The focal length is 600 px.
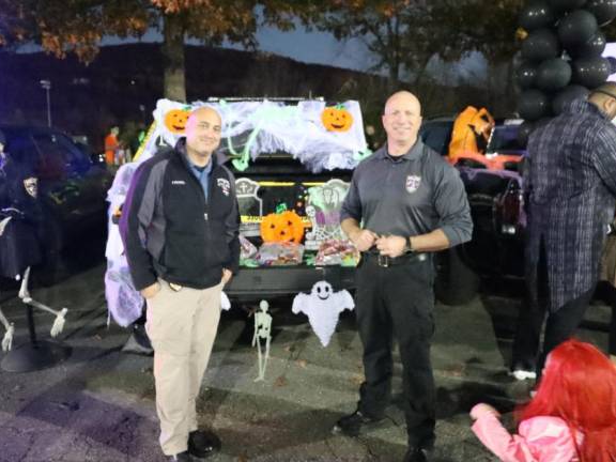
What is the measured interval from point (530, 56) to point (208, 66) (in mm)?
33513

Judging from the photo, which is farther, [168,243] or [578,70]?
[578,70]

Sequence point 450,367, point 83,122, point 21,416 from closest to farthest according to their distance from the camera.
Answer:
1. point 21,416
2. point 450,367
3. point 83,122

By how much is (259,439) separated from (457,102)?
22.4 meters

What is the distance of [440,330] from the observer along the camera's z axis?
5251mm

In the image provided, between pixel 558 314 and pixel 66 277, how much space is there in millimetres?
5482

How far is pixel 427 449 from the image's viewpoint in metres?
3.10

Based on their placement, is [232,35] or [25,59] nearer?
[232,35]

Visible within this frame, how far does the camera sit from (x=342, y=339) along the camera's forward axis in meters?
5.04

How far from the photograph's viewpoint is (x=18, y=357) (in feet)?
14.3

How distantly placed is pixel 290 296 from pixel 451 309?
1.70 m

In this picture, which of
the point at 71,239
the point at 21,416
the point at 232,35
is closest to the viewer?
the point at 21,416

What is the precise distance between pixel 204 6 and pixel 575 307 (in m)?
9.12

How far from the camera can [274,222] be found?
4749 mm

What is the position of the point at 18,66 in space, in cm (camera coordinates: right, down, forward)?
(-1666, -946, 3403)

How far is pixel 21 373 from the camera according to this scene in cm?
425

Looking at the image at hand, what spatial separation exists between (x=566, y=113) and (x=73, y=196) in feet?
19.1

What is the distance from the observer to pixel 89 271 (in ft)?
23.8

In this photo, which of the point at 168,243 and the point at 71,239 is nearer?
the point at 168,243

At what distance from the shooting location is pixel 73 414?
366 cm

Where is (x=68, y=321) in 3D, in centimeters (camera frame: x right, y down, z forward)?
(-219, 83, 542)

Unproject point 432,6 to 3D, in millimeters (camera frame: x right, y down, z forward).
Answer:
(3963, -7132, 19114)

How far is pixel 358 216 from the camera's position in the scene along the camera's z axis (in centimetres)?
333
